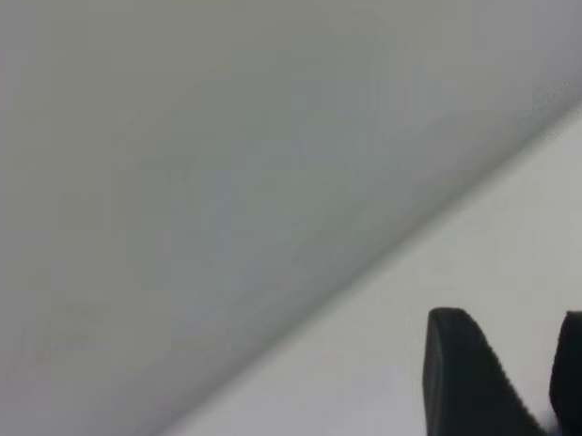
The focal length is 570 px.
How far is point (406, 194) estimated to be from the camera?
2.549ft

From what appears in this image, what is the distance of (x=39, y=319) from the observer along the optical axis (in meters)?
0.573

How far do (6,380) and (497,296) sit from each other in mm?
533

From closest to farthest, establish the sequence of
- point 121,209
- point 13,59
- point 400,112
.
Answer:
1. point 13,59
2. point 121,209
3. point 400,112

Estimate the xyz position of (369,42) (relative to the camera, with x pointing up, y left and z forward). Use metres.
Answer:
(0.184, -0.082, 0.608)

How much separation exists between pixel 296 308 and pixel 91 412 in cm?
27.0

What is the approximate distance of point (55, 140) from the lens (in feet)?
1.599

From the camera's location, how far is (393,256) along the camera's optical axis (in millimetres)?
752

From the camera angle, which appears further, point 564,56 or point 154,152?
point 564,56

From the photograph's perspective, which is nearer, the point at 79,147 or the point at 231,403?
the point at 79,147

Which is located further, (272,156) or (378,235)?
(378,235)

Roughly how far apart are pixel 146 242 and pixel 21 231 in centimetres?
11.8

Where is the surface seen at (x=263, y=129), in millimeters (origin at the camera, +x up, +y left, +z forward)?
(91, 28, 591)

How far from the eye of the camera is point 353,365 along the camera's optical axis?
66.1 cm

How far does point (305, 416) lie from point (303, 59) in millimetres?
383

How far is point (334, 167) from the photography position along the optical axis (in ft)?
2.223

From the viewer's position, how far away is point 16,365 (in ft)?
1.916

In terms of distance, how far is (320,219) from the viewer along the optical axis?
0.714 metres

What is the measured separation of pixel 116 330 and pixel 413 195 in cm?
41.6

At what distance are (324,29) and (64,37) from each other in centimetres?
24.2

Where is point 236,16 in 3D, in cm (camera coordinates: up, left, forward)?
(17.7, 4.8, 51.1)

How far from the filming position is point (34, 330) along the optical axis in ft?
1.888

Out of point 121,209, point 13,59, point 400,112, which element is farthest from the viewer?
point 400,112
